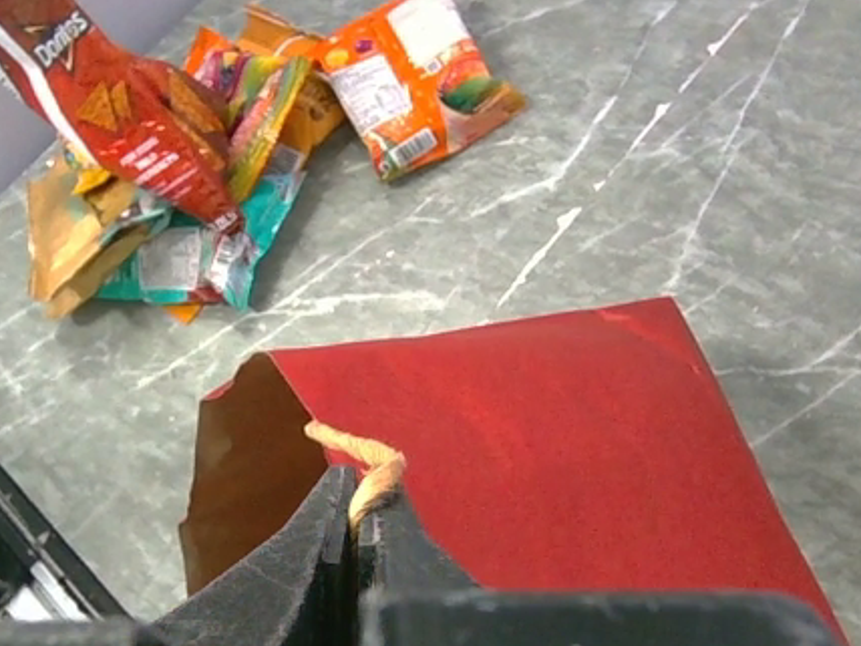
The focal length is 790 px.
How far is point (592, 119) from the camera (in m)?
0.620
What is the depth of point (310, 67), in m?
0.655
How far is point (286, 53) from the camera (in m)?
0.679
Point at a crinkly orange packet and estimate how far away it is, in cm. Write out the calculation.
Position in the image: (413, 83)
Edge pixels: (349, 117), (476, 47)
Apparent span = √((476 − 349)² + (117 − 47)²) = 145 px
Actual span ≈ 11.4 cm
Distance from the camera = focal length × actual span / apparent span = 790 × 11.4 / 145 = 62.1 cm
